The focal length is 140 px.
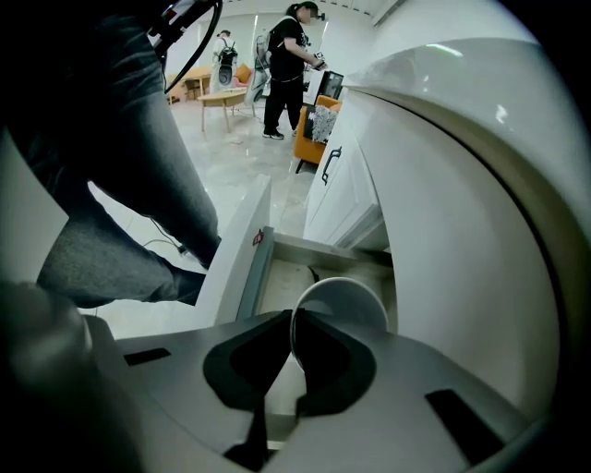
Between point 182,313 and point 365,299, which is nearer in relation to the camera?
point 365,299

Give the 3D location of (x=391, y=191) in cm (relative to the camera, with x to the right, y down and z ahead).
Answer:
(9.7, -5.1, 11.8)

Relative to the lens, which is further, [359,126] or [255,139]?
[255,139]

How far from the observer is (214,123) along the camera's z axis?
145.2 centimetres

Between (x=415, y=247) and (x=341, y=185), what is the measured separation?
0.24m

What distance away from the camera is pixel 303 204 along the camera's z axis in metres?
1.00

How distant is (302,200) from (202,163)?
3.245 feet

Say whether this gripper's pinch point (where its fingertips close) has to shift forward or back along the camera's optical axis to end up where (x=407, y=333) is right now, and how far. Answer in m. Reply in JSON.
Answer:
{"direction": "back", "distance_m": 0.041}

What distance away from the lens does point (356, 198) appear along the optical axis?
7.65 inches

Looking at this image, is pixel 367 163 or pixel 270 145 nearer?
pixel 367 163

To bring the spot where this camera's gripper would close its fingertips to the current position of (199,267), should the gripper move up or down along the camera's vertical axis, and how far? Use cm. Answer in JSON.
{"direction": "down", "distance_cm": 8.5}

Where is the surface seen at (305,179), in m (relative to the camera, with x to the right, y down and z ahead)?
(0.086, -0.543, 1.135)

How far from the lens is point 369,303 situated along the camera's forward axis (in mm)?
112

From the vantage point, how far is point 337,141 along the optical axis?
411mm

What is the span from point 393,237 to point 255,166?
1.27 meters

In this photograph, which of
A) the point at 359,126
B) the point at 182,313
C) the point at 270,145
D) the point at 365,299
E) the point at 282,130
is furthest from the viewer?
the point at 282,130

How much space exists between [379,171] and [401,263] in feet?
0.39

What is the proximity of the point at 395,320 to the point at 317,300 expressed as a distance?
0.17m

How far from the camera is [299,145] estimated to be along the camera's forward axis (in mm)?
940

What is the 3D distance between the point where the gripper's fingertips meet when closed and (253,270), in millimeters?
53

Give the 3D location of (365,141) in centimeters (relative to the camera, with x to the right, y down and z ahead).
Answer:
(12.2, -17.5, 19.3)

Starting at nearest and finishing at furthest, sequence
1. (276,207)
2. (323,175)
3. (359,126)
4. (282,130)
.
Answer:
(359,126)
(323,175)
(276,207)
(282,130)

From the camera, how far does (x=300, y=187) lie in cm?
107.8

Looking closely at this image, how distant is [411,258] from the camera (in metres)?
0.08

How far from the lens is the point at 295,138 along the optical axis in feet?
4.92

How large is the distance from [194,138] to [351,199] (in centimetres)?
204.2

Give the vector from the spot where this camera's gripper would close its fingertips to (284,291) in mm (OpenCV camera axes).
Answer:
(-9, 24, 99)
